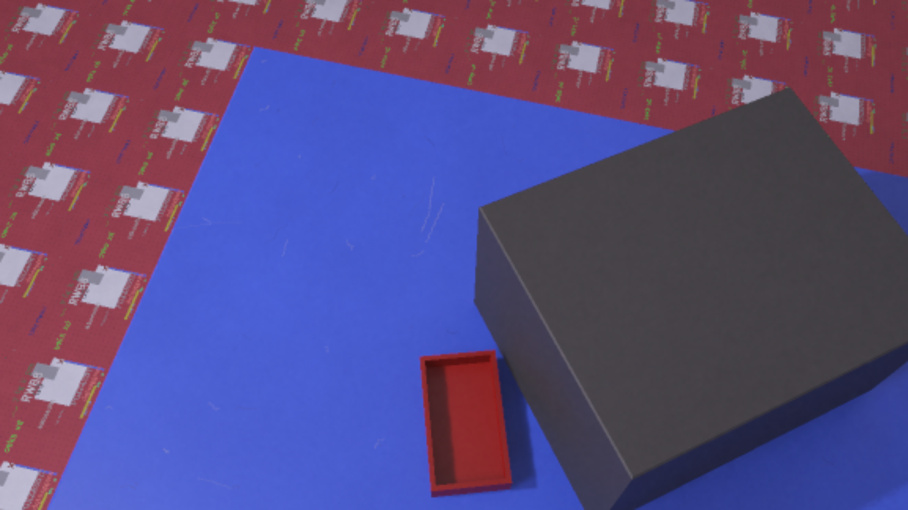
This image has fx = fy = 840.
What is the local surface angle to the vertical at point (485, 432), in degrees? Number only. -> 90
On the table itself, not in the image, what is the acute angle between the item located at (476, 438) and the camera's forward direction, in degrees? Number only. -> 5
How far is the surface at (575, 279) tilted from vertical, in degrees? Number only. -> 90
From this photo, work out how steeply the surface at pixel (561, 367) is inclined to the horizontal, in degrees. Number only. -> 88
